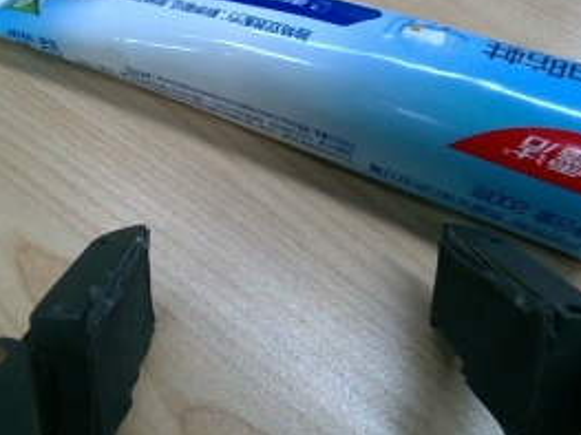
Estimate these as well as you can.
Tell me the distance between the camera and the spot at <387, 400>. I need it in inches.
3.9
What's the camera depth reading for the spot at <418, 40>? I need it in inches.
4.2
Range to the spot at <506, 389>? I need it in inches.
2.8
